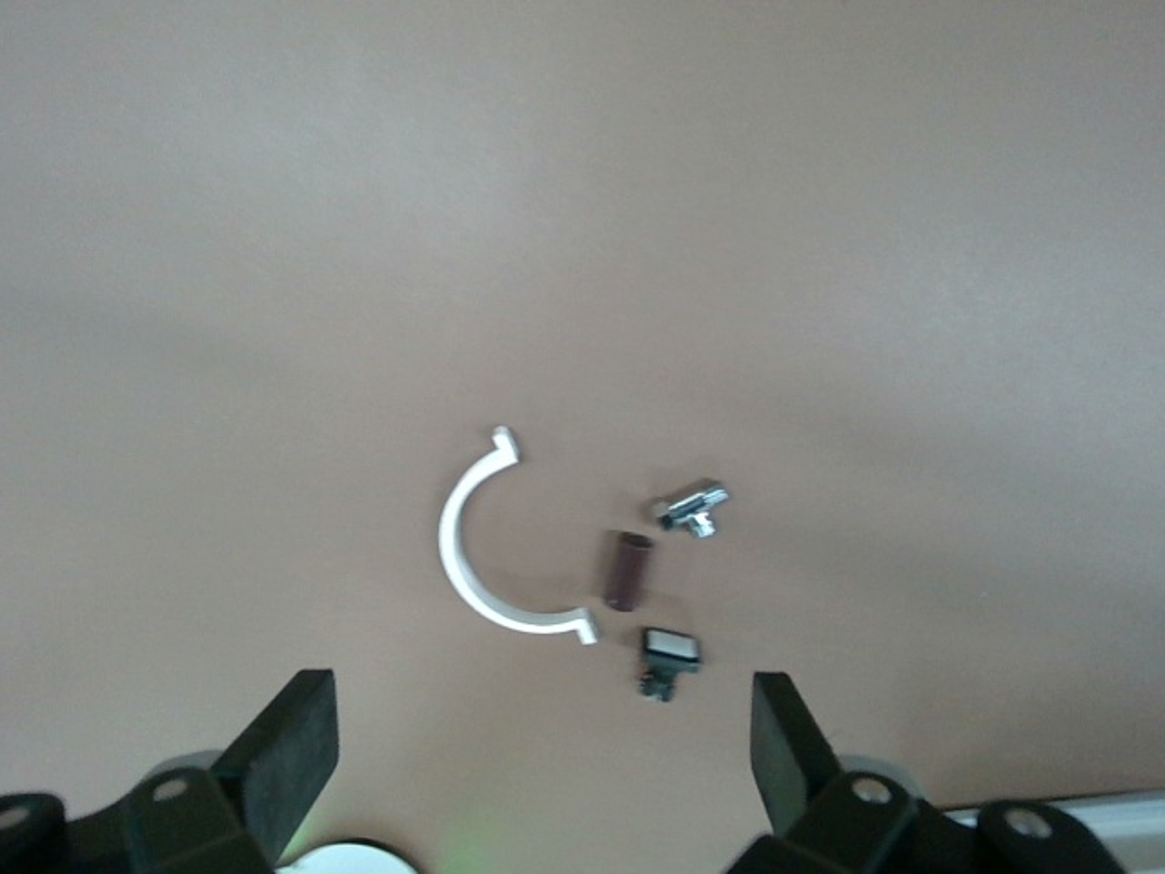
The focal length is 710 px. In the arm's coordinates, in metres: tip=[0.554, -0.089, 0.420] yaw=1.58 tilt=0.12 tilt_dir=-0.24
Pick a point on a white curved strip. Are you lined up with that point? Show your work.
White curved strip: at (576, 619)
Where the gripper would land: (591, 415)
Error right in the image: about -0.016 m
Error up in the image: about -0.174 m
Image right, in the arm's axes = (cos(yaw), sin(yaw)) = (cos(1.58), sin(1.58)) = (-0.009, 1.000)
Image up, in the arm's axes = (-sin(yaw), cos(yaw)) = (-1.000, -0.009)
Move = error right * image right + error up * image up = -0.016 * (-0.009, 1.000) + (-0.174) * (-1.000, -0.009) = (0.174, -0.014) m
Target = tip + move = (0.554, -0.089) + (0.174, -0.014) = (0.728, -0.103) m
Distance to move = sqrt(0.174^2 + (-0.014)^2) = 0.175 m
Lined up (within 0.02 m)? 0.175 >= 0.02, so no
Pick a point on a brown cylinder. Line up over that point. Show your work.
Brown cylinder: at (632, 550)
Where the gripper would land: (591, 415)
Error right in the image: about 0.033 m
Error up in the image: about -0.108 m
Image right, in the arm's axes = (cos(yaw), sin(yaw)) = (cos(1.58), sin(1.58)) = (-0.009, 1.000)
Image up, in the arm's axes = (-sin(yaw), cos(yaw)) = (-1.000, -0.009)
Move = error right * image right + error up * image up = 0.033 * (-0.009, 1.000) + (-0.108) * (-1.000, -0.009) = (0.108, 0.034) m
Target = tip + move = (0.554, -0.089) + (0.108, 0.034) = (0.662, -0.055) m
Distance to move = sqrt(0.108^2 + 0.034^2) = 0.113 m
Already lined up (within 0.02 m)? 0.113 >= 0.02, so no
